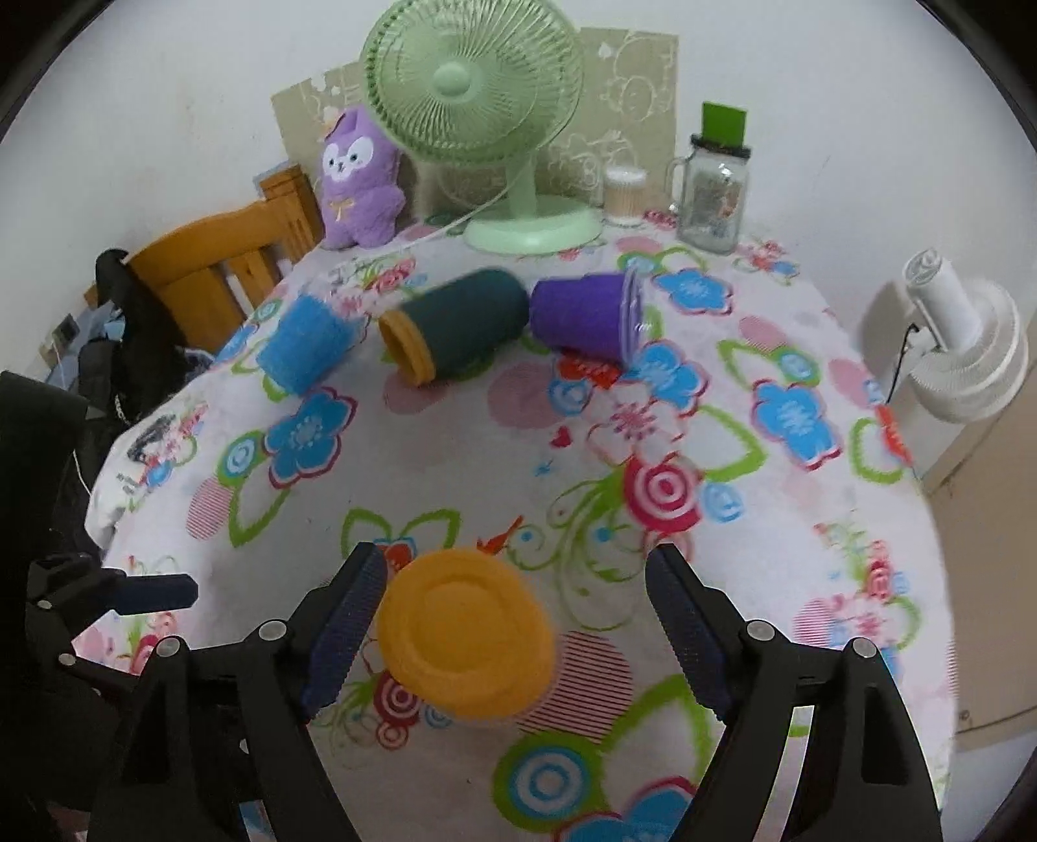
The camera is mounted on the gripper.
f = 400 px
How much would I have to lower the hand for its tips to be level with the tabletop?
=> ~8.4 centimetres
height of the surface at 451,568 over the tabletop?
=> ~8.3 centimetres
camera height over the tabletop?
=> ~20.9 centimetres
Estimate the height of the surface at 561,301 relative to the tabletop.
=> ~5.0 centimetres
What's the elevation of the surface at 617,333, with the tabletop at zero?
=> ~4.4 centimetres
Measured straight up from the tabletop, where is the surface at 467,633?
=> ~8.2 centimetres
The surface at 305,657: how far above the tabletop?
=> ~13.5 centimetres
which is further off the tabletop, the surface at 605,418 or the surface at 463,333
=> The surface at 463,333
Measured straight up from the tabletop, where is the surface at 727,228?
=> ~3.9 centimetres
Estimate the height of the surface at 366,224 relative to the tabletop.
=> ~3.8 centimetres
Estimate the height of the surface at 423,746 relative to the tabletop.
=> ~0.0 centimetres
